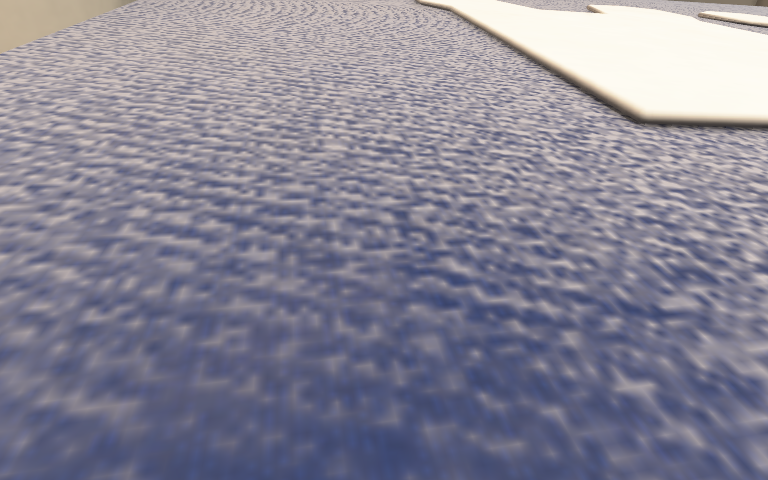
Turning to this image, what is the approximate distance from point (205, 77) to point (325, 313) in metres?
0.187

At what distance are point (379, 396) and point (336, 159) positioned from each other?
0.095 metres

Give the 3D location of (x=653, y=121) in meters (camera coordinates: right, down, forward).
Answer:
(0.128, -0.056, 0.200)

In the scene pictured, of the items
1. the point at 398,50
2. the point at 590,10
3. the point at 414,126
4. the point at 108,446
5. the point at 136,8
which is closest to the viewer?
the point at 108,446

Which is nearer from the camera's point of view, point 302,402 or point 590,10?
point 302,402

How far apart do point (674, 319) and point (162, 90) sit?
21.6cm

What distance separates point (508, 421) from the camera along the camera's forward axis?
0.222 ft

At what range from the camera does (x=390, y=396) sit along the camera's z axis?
70 mm

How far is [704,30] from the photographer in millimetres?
490

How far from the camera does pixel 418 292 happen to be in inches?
3.61

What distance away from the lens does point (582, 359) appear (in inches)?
3.12

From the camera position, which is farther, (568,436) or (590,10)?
(590,10)

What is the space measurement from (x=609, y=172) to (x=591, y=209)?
3.4cm

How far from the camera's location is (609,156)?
165 millimetres

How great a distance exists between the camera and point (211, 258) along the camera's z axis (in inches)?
3.81

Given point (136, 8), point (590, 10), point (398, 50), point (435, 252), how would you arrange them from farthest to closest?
point (590, 10) > point (136, 8) > point (398, 50) > point (435, 252)

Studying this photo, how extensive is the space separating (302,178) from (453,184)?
1.90 inches

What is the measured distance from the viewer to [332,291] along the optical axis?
90 mm

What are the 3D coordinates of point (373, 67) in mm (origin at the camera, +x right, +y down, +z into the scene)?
(-7, -108, 264)

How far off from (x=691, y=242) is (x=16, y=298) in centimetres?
16.1

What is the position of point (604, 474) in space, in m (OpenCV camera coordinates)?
(0.032, 0.034, 0.061)

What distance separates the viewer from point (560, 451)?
0.064 m

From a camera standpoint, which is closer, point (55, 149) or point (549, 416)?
point (549, 416)
